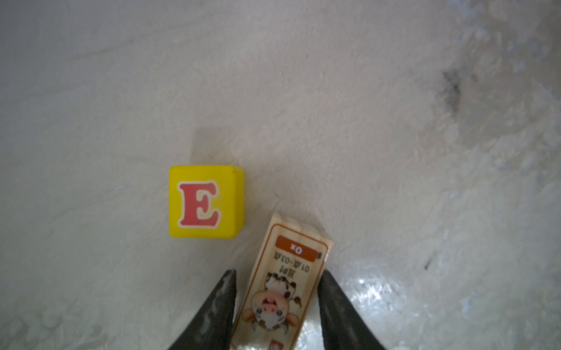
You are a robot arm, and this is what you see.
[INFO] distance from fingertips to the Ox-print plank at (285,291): 1 centimeter.
